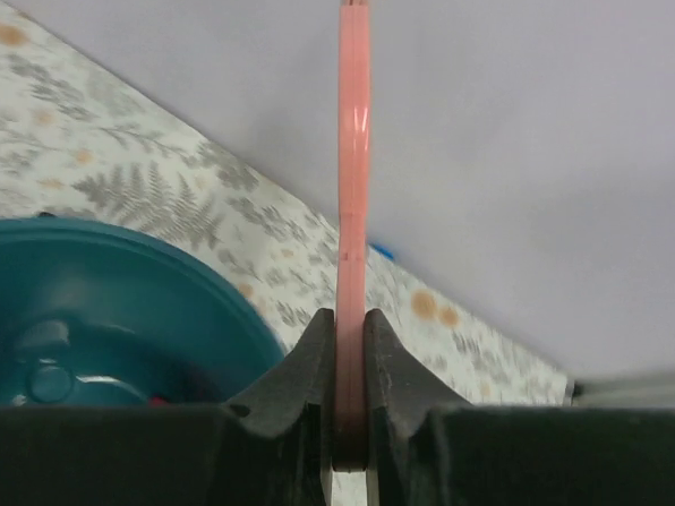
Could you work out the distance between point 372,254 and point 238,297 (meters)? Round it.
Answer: 0.38 meters
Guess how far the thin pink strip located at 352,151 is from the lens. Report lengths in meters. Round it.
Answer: 0.14 meters
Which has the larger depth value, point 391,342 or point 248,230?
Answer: point 248,230
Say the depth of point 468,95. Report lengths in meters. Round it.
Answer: 0.40 meters
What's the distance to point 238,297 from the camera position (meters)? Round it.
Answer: 0.27 meters
